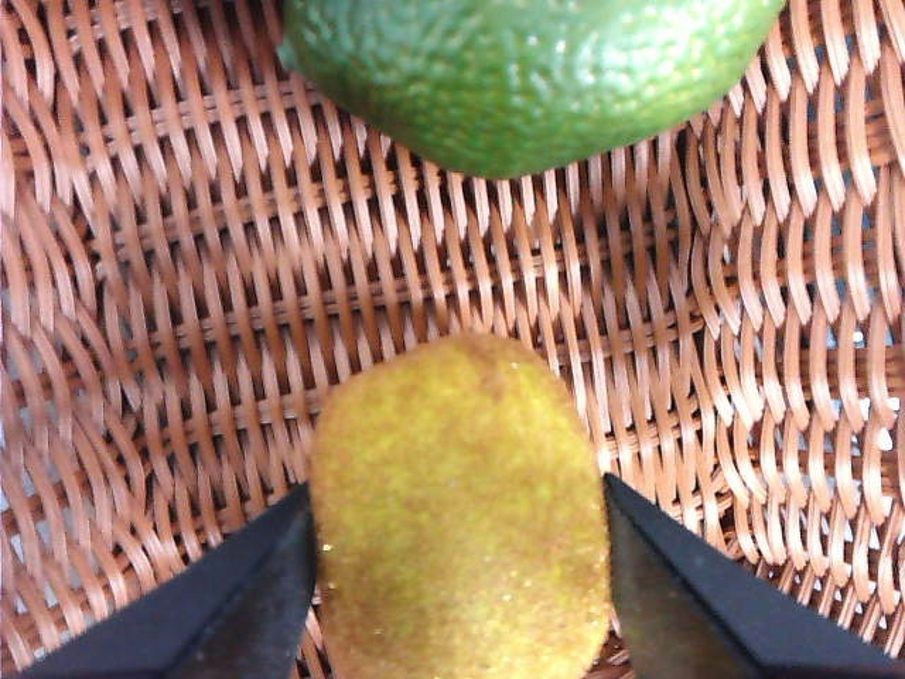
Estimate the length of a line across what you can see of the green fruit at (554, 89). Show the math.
Real span ≈ 6.9 cm
Endpoints: (317, 89), (728, 89)
Apparent span = 728 - 317 = 411 px
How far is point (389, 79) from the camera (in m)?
0.102
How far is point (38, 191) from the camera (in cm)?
12.8
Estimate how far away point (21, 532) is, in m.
0.127
